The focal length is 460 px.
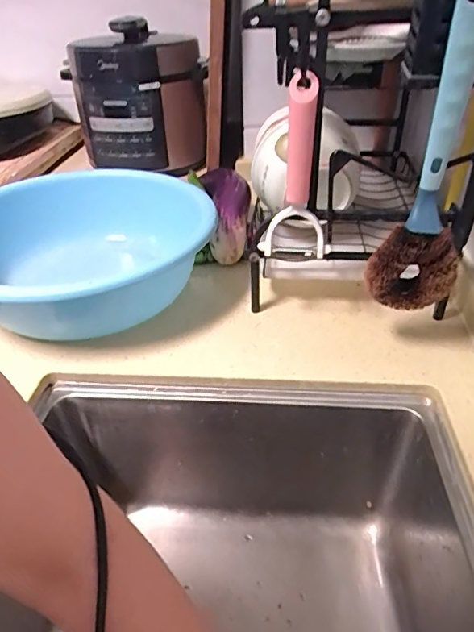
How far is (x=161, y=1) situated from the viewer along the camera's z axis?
1030mm

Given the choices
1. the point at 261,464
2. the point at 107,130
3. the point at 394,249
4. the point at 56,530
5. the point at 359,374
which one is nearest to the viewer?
the point at 56,530

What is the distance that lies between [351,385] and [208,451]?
19.0 centimetres

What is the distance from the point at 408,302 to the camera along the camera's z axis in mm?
470

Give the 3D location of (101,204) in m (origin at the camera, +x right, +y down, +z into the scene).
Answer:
(-0.219, -0.181, 0.745)

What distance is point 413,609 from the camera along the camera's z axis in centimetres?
51.7

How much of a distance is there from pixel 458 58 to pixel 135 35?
0.765 meters

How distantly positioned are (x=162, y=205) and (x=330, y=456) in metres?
0.412

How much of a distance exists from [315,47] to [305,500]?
499mm

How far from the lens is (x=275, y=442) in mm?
533

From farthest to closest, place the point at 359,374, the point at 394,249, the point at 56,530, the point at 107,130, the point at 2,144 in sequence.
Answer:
the point at 2,144, the point at 107,130, the point at 359,374, the point at 394,249, the point at 56,530

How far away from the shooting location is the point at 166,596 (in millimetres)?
287

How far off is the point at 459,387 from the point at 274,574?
11.93 inches

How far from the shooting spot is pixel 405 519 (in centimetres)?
56.6

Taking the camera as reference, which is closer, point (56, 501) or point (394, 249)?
point (56, 501)

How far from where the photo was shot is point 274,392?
49.2cm

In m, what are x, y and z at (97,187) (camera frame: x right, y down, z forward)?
(-0.227, -0.210, 0.751)

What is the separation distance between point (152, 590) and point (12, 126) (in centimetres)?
108.9

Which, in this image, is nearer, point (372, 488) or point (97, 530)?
point (97, 530)

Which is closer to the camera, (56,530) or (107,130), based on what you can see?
(56,530)

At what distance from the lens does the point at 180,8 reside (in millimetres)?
1016

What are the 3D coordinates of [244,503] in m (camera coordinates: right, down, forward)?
(0.010, 0.239, 0.586)

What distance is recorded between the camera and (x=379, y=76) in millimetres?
725
